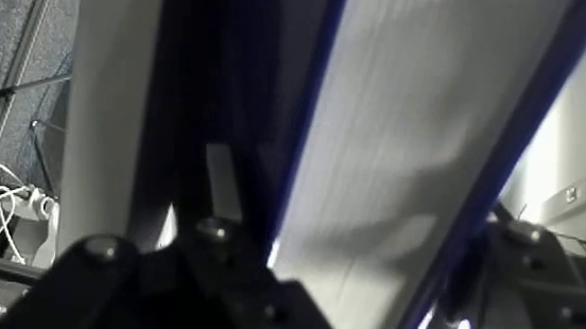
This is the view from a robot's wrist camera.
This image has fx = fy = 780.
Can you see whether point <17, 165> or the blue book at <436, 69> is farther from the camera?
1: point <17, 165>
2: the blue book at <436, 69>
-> 1: point <17, 165>
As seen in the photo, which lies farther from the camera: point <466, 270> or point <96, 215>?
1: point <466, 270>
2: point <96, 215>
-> 2: point <96, 215>
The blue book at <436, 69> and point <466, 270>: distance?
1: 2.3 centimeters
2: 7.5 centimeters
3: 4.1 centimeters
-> 3: 4.1 centimeters
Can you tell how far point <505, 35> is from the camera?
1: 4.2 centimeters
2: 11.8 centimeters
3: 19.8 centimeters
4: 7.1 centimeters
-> 2: 11.8 centimeters
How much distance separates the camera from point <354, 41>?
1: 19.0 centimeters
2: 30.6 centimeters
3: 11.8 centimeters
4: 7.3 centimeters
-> 3: 11.8 centimeters
